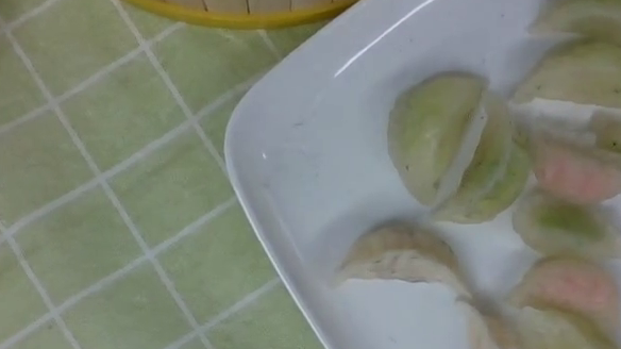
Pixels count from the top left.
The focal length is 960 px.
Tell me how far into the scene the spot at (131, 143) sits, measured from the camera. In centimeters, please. Approximately 41.9 cm
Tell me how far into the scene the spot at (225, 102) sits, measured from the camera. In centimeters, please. Approximately 42.2 cm
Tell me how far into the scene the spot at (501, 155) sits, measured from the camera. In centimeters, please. Approximately 39.6 cm
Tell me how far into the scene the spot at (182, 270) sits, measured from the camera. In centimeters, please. Approximately 41.0 cm
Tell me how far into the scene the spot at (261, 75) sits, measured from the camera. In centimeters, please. Approximately 42.5 cm
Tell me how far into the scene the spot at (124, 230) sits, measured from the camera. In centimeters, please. Approximately 41.2 cm
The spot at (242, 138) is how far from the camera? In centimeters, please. Approximately 39.6 cm
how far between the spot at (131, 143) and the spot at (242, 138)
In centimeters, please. Approximately 5.6 cm
